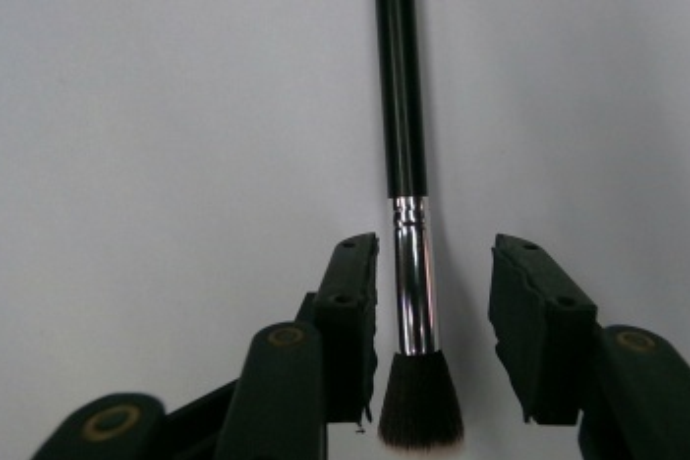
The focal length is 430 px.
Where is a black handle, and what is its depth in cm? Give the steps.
Position in the image: (394, 85)
Edge pixels: (384, 99), (419, 97)
Apparent size = √((419 - 384)² + (99 - 97)²) = 35 px
Actual size ≈ 1.0 cm
Depth = focal length · actual size / apparent size = 430 · 1.0 / 35 = 12.3 cm
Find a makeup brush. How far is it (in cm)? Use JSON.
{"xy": [419, 425], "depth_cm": 12.0}
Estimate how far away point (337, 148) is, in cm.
13.3
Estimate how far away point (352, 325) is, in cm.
7.2
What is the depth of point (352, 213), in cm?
13.4
